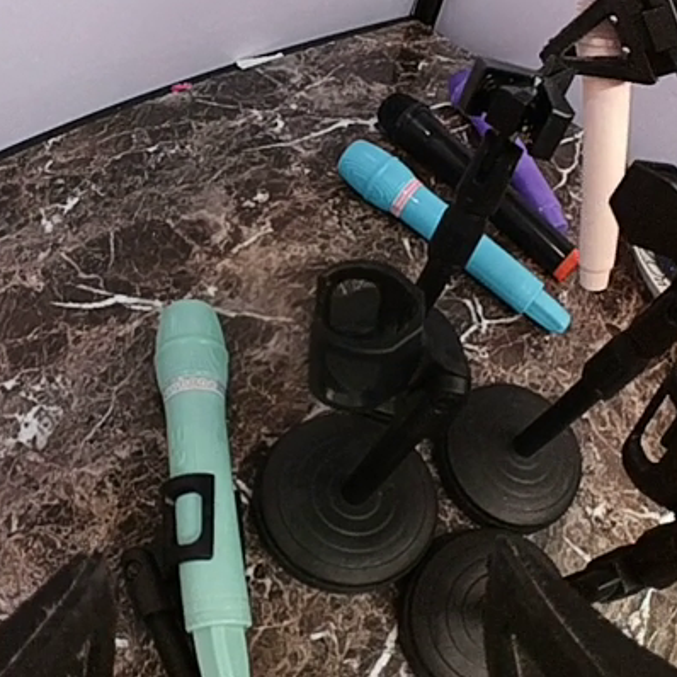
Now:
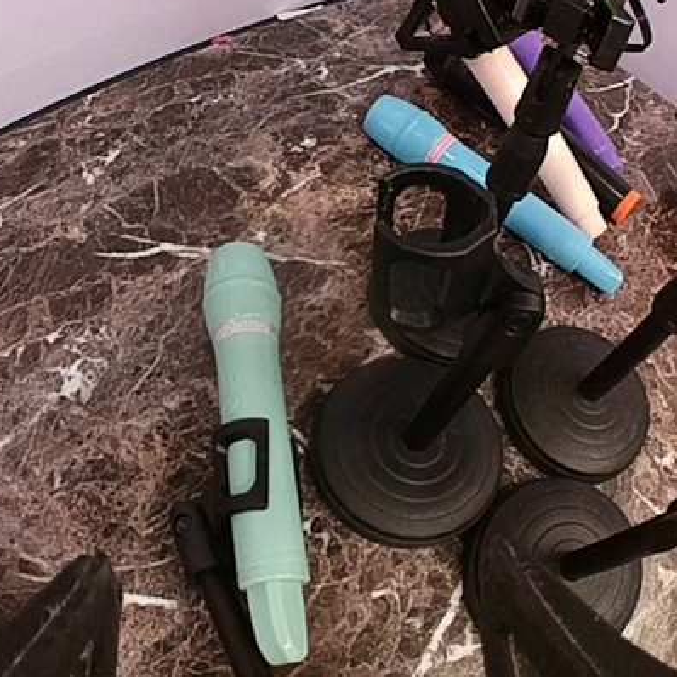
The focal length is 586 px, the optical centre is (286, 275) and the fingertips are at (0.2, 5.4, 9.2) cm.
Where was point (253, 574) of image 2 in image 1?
[199, 619]
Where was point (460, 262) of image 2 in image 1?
[387, 357]
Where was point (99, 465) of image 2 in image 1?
[54, 510]
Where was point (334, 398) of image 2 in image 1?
[277, 452]
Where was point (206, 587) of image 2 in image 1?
[155, 629]
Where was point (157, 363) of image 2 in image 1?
[110, 413]
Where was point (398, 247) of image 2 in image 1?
[332, 343]
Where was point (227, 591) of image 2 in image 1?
[174, 632]
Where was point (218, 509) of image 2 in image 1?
[167, 557]
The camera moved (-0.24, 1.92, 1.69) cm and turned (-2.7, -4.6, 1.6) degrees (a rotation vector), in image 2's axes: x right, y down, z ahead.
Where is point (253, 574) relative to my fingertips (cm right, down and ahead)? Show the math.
Match in image 1: (199, 619)
Lens distortion: too large to triangulate
Depth by eye ≈ 22.5 cm
Right of the camera ≈ -1.4 cm
Down from the camera ≈ 12.6 cm
Offset = (right, down, depth) - fingertips = (-1.4, 12.6, 22.5) - (0.2, 5.4, 9.2) = (-1.6, 7.2, 13.3) cm
Between the fingers? no
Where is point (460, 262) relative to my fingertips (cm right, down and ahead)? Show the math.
Match in image 1: (387, 357)
Lens distortion: small
Without the rotation = (387, 357) rotated by (2.7, 4.6, -1.6) degrees = (437, 327)
Disparity in y = 327 - 262 = 65 px
Pixels from centre = 327 - 275 = 52 px
Depth = (focal length · move down - pixels from centre · move ahead) / disparity = (586 · 1.92 - 52 · 1.69) / 65 = (1125.12 - 87.88) / 65 = 1037.24 / 65 = 16.0 cm
Right of the camera ≈ 4.9 cm
Down from the camera ≈ -0.3 cm
Offset = (right, down, depth) - fingertips = (4.9, -0.3, 16.0) - (0.2, 5.4, 9.2) = (4.7, -5.7, 6.8) cm
Between the fingers? no
